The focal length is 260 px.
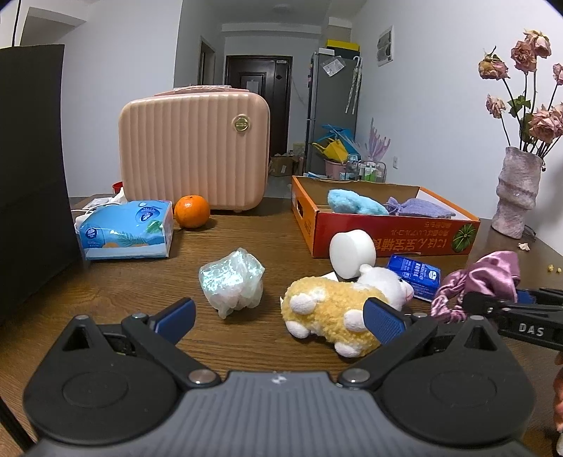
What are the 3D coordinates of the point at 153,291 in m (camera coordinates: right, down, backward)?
(-0.148, 0.066, -0.277)

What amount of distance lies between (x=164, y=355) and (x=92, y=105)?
329.5cm

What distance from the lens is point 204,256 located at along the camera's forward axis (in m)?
0.36

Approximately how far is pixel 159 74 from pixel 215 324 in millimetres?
2767

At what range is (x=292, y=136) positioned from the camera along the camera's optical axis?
4520mm

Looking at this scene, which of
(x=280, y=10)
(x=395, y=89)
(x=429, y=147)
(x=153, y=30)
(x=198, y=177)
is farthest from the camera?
(x=280, y=10)

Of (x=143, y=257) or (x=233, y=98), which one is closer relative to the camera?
(x=143, y=257)

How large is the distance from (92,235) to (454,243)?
1.876 feet

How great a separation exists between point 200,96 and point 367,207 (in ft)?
1.11

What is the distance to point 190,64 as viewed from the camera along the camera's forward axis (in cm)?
245.5

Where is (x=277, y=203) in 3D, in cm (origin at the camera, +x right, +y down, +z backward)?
(-0.7, -7.1, -58.5)

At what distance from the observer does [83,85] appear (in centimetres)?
200.4

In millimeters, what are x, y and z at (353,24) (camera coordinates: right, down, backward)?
(969, -2786, -2545)

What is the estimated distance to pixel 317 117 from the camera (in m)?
2.75

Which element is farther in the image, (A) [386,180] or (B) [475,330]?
(A) [386,180]

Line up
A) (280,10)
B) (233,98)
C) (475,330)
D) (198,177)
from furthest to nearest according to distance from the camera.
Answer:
(280,10) > (198,177) > (233,98) > (475,330)

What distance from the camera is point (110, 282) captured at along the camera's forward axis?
27.9cm

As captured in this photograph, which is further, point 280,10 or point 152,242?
point 280,10

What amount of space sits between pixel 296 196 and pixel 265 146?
10.9 centimetres

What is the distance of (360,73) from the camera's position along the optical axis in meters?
2.48

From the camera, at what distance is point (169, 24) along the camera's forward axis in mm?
1838

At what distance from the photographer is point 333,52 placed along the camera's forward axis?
2413 mm

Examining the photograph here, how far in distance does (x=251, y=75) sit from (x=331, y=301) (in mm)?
4802
